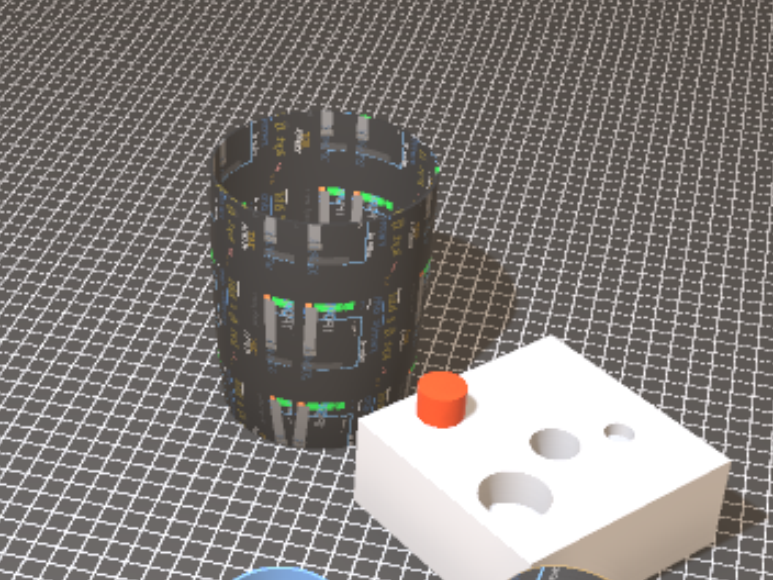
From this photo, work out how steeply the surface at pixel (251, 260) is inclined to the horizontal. approximately 89 degrees
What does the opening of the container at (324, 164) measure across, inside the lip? approximately 13.3 centimetres
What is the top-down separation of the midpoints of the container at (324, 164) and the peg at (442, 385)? approximately 12.2 centimetres
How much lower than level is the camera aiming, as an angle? approximately 34 degrees
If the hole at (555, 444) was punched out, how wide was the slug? approximately 2.9 centimetres
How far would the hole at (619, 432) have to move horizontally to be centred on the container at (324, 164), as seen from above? approximately 20.7 centimetres
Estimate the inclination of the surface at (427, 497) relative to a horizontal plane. approximately 90 degrees
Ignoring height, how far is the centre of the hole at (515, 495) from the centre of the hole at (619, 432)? approximately 8.7 centimetres
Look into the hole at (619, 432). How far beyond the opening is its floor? approximately 0.9 centimetres
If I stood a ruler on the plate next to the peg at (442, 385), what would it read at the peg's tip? approximately 2.0 centimetres
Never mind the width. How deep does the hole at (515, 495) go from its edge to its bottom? approximately 2.3 centimetres
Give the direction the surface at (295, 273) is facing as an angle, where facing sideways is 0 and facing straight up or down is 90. approximately 1 degree
